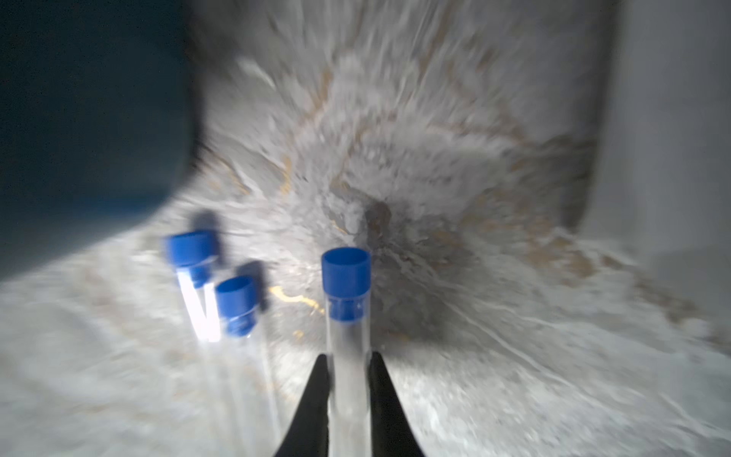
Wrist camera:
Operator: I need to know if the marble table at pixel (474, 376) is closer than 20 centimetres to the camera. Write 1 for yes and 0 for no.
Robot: 1
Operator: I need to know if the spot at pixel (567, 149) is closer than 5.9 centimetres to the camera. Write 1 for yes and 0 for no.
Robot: 0
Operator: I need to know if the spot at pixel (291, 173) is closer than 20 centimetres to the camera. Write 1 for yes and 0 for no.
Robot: 1
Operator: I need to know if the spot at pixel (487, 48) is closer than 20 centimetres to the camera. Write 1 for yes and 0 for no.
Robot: 1
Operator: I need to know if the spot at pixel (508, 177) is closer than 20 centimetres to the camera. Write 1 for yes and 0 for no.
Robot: 1
